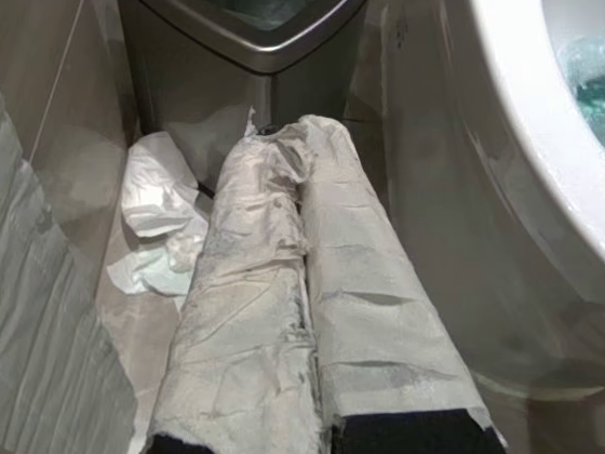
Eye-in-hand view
As far as I can tell, point <13, 152> is 0.256 m from the camera.
Measured from the camera, point <590, 79> is 0.681 m away.
The camera is separated from point <420, 44> by 0.648 m.
The depth of point <164, 83> is 0.733 m.
The camera is separated from point <82, 387> by 0.434 m.
Measured from the camera, the farther of point <124, 355> and point <12, 90> is point <124, 355>.
The estimated distance from point <124, 355> to point <164, 83> is 0.300 m.
A straight line from point <12, 90> to point <13, 152> would be 0.254 m long.
